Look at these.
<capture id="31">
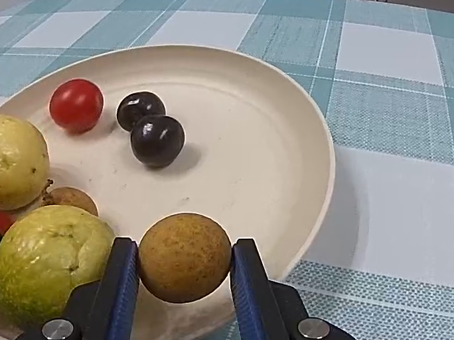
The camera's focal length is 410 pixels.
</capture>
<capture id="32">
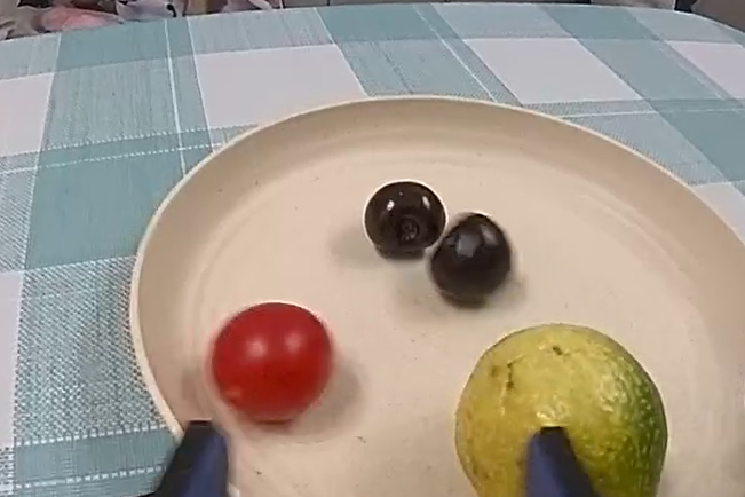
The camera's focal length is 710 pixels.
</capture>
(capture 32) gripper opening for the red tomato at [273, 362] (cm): 3.0
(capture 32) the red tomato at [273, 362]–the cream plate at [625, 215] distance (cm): 15.0
